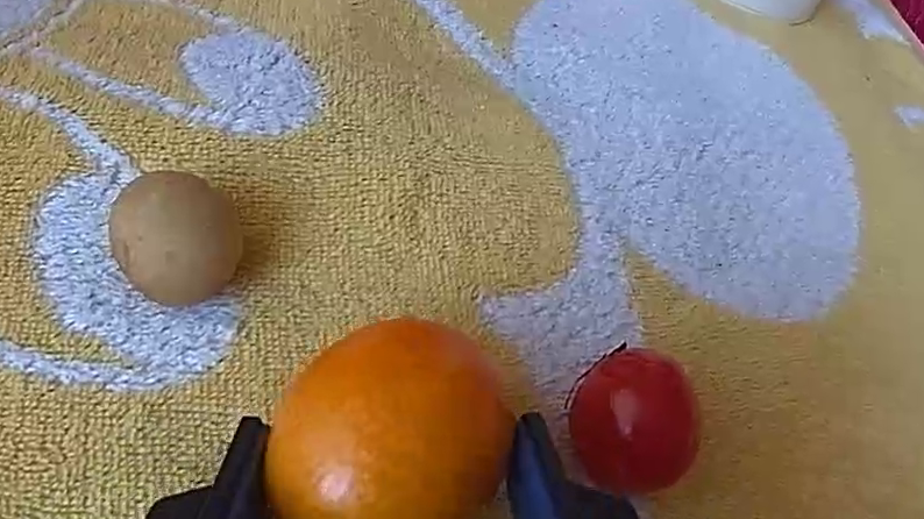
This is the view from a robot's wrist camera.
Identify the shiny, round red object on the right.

It looks like a small red tomato.

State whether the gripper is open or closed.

The gripper is open, with its jaws on either side of a round orange fruit.

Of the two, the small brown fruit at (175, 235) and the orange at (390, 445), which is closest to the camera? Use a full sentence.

Measured from the camera, the closer of the small brown fruit at (175, 235) and the orange at (390, 445) is the orange.

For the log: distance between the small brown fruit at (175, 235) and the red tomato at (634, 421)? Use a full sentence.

The small brown fruit at (175, 235) and the red tomato at (634, 421) are 0.093 m apart.

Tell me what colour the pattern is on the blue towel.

The towel is yellow, not blue; its pattern is white.

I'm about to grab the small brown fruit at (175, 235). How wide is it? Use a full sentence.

The estimated width of the small brown fruit at (175, 235) is 0.026 m.

